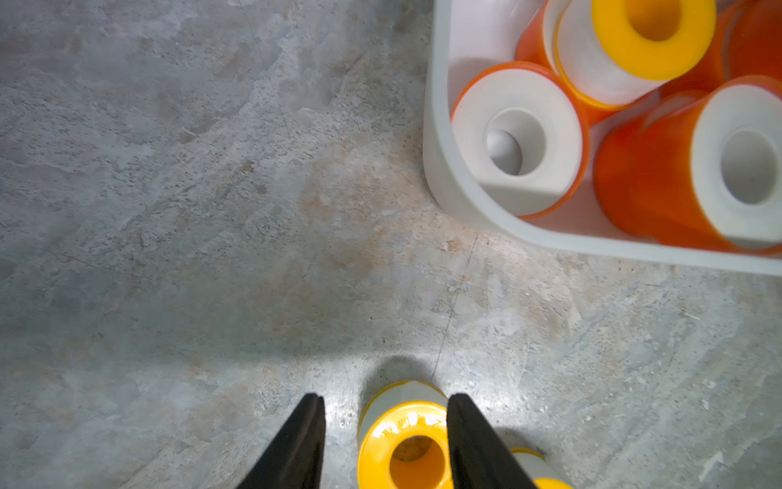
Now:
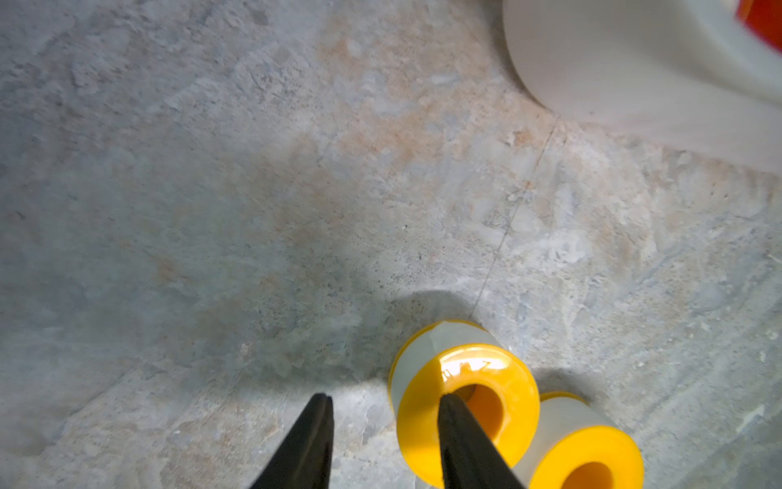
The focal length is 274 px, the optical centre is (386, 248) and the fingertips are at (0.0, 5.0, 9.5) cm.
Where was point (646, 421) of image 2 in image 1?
[604, 472]
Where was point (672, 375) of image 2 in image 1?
[620, 427]
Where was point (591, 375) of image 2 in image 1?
[543, 431]
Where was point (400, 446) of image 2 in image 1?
out of view
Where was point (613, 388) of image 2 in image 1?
[567, 442]
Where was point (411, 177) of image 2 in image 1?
[372, 282]
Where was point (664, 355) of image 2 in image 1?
[608, 409]
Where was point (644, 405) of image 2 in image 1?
[600, 456]
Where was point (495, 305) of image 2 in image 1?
[449, 375]
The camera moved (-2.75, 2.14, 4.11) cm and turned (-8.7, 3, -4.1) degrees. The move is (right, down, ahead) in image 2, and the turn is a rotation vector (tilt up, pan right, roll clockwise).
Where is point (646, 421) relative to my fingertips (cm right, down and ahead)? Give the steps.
In image 1: (604, 472)
Lens distortion: small
Corrected for the turn = (604, 472) rotated by (8.7, -3, 4.1) degrees = (548, 416)
Parallax in x = 548 - 646 = -98 px
Pixels from centre = 548 - 386 = 162 px
Depth = (focal length · move right - pixels from centre · move ahead) / parallax = (274 · (-2.75) - 162 · 4.11) / (-98) = (-753.5 - 665.82) / (-98) = -1419.32 / (-98) = 14.5 cm
Right of the camera ≈ 13.9 cm
Down from the camera ≈ 8.6 cm
Offset = (right, down, depth) - fingertips = (13.9, 8.6, 14.5) - (0.0, 5.0, 9.5) = (13.9, 3.6, 5.0) cm
Between the fingers? no
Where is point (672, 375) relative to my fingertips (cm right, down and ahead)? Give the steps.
In image 1: (620, 427)
Lens distortion: small
Corrected for the turn = (620, 427) rotated by (8.7, -3, 4.1) degrees = (568, 381)
Parallax in x = 568 - 672 = -104 px
Pixels from centre = 568 - 386 = 182 px
Depth = (focal length · move right - pixels from centre · move ahead) / parallax = (274 · (-2.75) - 182 · 4.11) / (-104) = (-753.5 - 748.02) / (-104) = -1501.52 / (-104) = 14.4 cm
Right of the camera ≈ 15.1 cm
Down from the camera ≈ 6.2 cm
Offset = (right, down, depth) - fingertips = (15.1, 6.2, 14.4) - (0.0, 5.0, 9.5) = (15.1, 1.2, 4.9) cm
Between the fingers? no
